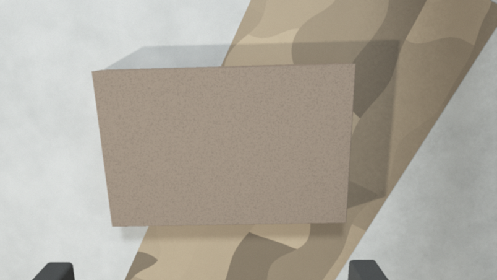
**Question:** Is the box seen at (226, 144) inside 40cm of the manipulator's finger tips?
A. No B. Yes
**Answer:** B

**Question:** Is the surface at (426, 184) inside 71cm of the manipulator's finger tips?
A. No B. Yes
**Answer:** B

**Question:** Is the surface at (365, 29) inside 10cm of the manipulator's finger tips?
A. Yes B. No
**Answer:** B

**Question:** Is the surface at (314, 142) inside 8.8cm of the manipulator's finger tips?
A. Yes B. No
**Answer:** B

